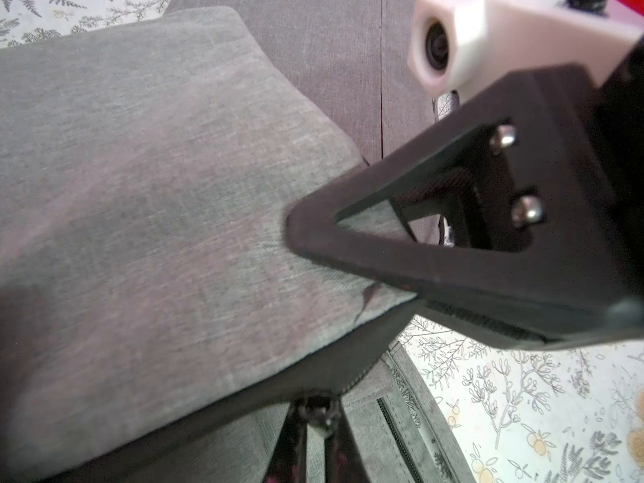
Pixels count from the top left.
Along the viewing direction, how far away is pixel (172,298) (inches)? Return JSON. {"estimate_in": 3.2}
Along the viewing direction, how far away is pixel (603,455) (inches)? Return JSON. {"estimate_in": 8.7}
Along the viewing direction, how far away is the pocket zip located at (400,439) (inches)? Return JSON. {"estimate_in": 7.7}
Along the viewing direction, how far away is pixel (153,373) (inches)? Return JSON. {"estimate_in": 2.9}
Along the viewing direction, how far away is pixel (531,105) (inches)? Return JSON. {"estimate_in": 2.6}
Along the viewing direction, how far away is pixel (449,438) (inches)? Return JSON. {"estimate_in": 7.9}
